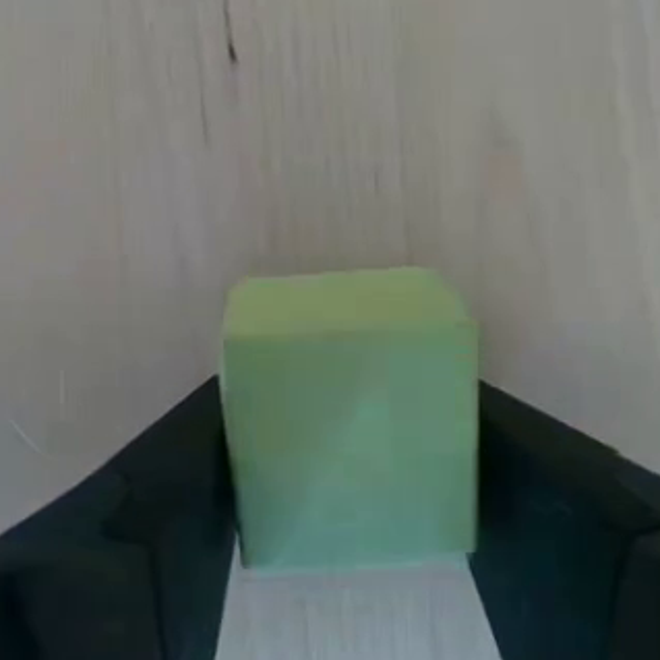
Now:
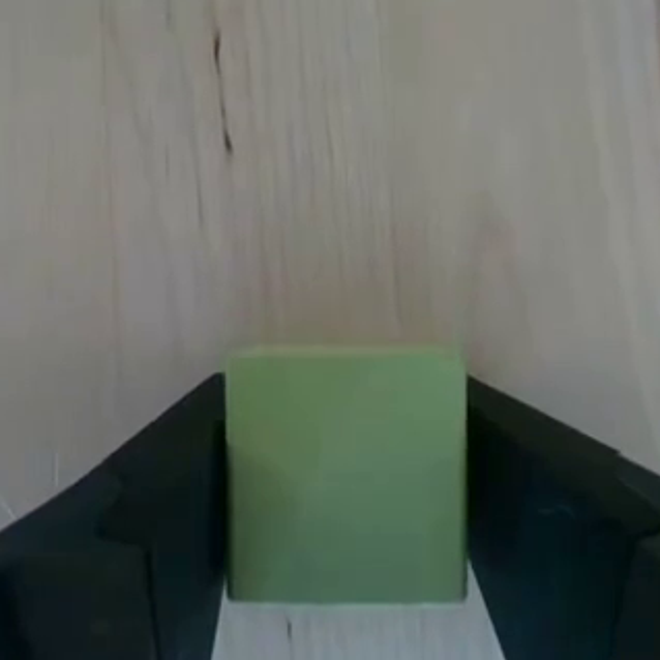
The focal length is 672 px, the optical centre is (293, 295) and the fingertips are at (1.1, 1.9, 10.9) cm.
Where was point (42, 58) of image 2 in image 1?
out of view
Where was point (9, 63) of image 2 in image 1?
out of view
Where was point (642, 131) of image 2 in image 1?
out of view
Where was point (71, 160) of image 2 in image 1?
[68, 73]
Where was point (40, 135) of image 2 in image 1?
[36, 47]
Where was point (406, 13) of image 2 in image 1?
out of view
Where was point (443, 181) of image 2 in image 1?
[453, 92]
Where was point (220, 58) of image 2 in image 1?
out of view
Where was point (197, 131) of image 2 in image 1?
[200, 41]
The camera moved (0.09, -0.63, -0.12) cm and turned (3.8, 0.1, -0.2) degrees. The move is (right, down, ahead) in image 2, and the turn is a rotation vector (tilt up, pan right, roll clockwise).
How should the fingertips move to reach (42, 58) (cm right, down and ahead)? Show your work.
Same point in image 1: out of view, so can't triangulate
Depth by eye ≈ 11.2 cm
Right of the camera = (x - centre x) × depth / focal length = (42 - 293) × 11.2 / 672 = -4.2 cm
Down from the camera = (y - centre y) × depth / focal length = (58 - 295) × 11.2 / 672 = -3.9 cm
Offset = (right, down, depth) - fingertips = (-4.2, -3.9, 11.2) - (1.1, 1.9, 10.9) = (-5.3, -5.8, 0.3) cm
Between the fingers? no
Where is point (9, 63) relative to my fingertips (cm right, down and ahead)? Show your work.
Same point in image 1: out of view, so can't triangulate
Depth by eye ≈ 11.2 cm
Right of the camera = (x - centre x) × depth / focal length = (9 - 293) × 11.2 / 672 = -4.7 cm
Down from the camera = (y - centre y) × depth / focal length = (63 - 295) × 11.2 / 672 = -3.9 cm
Offset = (right, down, depth) - fingertips = (-4.7, -3.9, 11.2) - (1.1, 1.9, 10.9) = (-5.8, -5.8, 0.3) cm
Between the fingers? no
